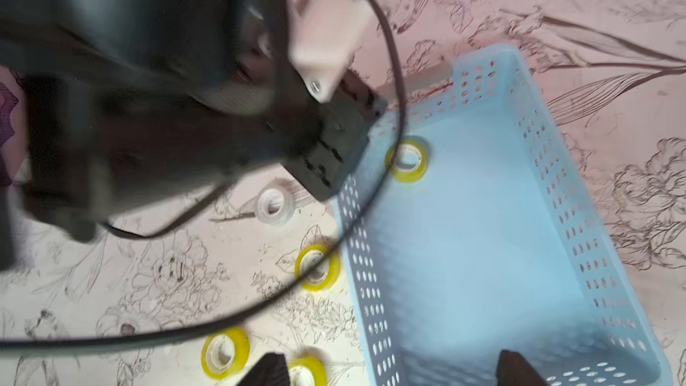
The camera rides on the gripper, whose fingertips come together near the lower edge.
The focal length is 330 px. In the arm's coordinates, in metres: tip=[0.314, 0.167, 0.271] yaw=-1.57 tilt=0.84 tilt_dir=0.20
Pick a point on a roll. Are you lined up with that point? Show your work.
Roll: pixel (225, 354)
Going straight down, the gripper lands at: (446, 331)
Offset right in the image: about -0.255 m
Offset up in the image: about -0.028 m
Image right, in the arm's axes = (cos(yaw), sin(yaw)) = (cos(-1.57), sin(-1.57)) = (0.001, -1.000)
Image up, in the arm's axes = (-sin(yaw), cos(yaw)) = (1.000, 0.001)
Move = offset right * image right + offset up * image up = -0.255 * (0.001, -1.000) + (-0.028) * (1.000, 0.001) = (-0.028, 0.255) m
New position = tip + move = (0.314, 0.167) + (-0.028, 0.255) = (0.286, 0.422) m
Distance to move = sqrt((-0.028)^2 + 0.255^2) = 0.257 m
Lined up (within 0.02 m)? 0.257 >= 0.02, so no
